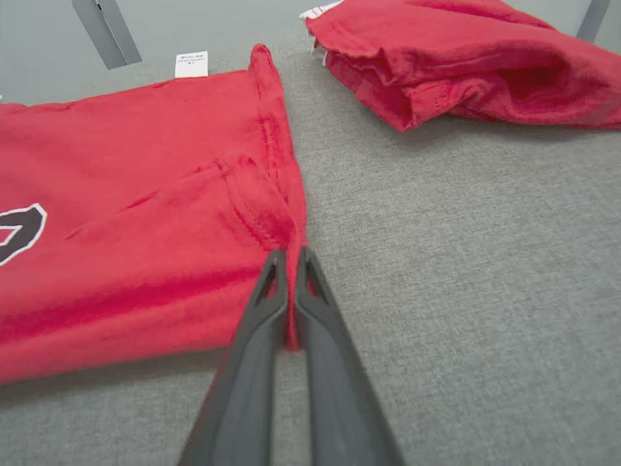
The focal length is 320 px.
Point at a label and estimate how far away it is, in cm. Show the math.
Location: (191, 62)
Edge pixels: (175, 65), (207, 63)
Apparent span = sqrt((207 - 175)^2 + (65 - 63)^2) = 32 px
Physical span: about 2.7 cm
Distance from the camera = focal length * physical span / apparent span = 320 * 2.7 / 32 = 27.0 cm
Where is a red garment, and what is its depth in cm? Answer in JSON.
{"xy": [140, 169], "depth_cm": 18.6}
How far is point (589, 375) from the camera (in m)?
0.101
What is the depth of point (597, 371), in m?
0.101
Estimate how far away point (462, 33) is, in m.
0.157
